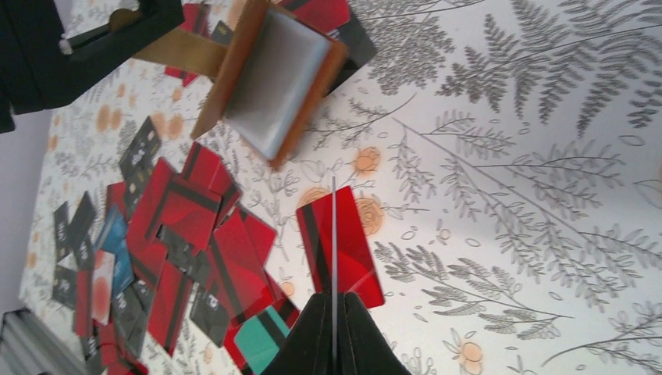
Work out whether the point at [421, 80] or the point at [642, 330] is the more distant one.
The point at [421, 80].
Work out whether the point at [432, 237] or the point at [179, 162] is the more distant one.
The point at [179, 162].
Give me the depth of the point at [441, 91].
8.4 inches.
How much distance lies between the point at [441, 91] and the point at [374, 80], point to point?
2.0 inches.
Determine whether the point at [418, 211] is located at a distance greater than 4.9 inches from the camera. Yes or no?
Yes.
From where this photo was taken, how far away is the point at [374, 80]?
9.5 inches.
